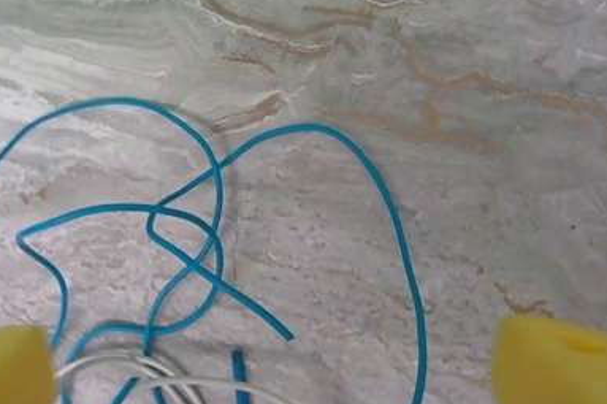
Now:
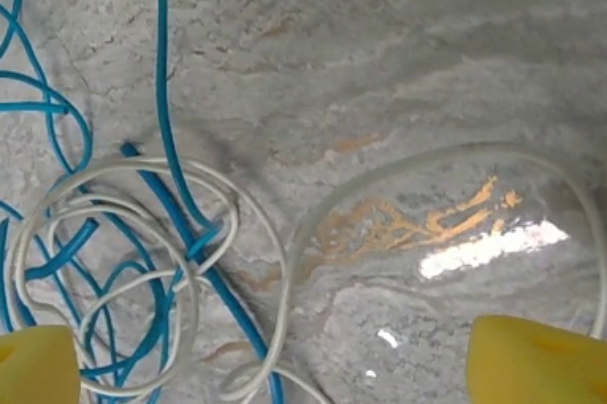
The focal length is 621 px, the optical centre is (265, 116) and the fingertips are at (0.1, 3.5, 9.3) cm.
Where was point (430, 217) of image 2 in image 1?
out of view
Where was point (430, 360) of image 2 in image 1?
out of view
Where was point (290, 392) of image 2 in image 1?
out of view
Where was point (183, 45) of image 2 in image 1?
[372, 325]
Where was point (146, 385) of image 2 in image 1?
out of view
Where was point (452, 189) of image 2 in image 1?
out of view
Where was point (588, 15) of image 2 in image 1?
out of view
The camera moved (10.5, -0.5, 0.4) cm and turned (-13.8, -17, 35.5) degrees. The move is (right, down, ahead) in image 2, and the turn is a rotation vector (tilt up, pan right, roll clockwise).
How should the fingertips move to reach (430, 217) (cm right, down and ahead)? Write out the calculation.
In image 1: out of view, so can't triangulate
Estimated depth ~ 12.0 cm
Right of the camera = (x - centre x) * depth / focal length = (430 - 265) * 12.0 / 621 = 3.2 cm
Down from the camera = (y - centre y) * depth / focal length = (217 - 116) * 12.0 / 621 = 2.0 cm
From the fingertips = (right, down, depth) - fingertips = (3.2, 2.0, 12.0) - (0.1, 3.5, 9.3) = (3.1, -1.5, 2.7) cm
Between the fingers? no
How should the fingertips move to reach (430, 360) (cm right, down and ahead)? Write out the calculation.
In image 1: out of view, so can't triangulate
Estimated depth ~ 13.2 cm
Right of the camera = (x - centre x) * depth / focal length = (430 - 265) * 13.2 / 621 = 3.5 cm
Down from the camera = (y - centre y) * depth / focal length = (360 - 116) * 13.2 / 621 = 5.2 cm
From the fingertips = (right, down, depth) - fingertips = (3.5, 5.2, 13.2) - (0.1, 3.5, 9.3) = (3.4, 1.7, 3.9) cm
Between the fingers? no
